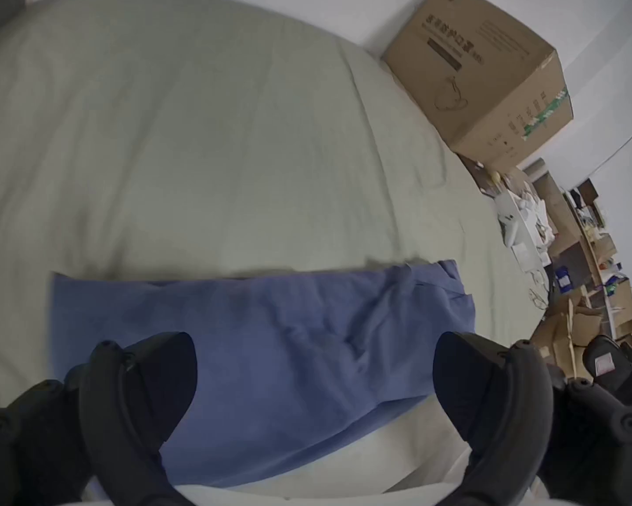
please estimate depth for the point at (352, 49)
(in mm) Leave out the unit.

690

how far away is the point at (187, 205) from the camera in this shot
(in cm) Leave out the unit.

20.7

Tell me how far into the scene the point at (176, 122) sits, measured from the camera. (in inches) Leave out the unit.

9.1

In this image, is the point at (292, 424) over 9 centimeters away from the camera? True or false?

True

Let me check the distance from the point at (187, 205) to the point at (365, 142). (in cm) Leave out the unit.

31.8

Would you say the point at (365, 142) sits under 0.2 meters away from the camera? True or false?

False

